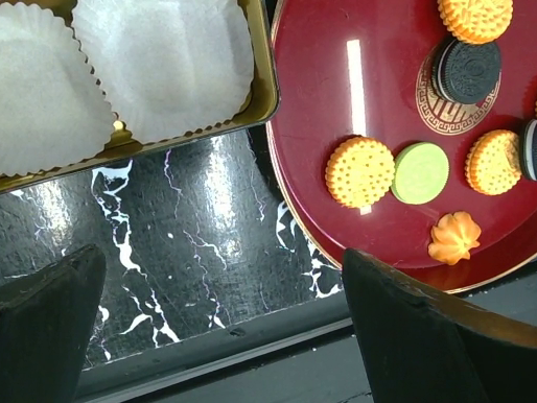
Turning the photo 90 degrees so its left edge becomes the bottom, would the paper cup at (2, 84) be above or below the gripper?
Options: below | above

below

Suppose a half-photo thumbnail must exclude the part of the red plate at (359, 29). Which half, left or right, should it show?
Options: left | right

left

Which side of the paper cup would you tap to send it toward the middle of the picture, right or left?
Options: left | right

left

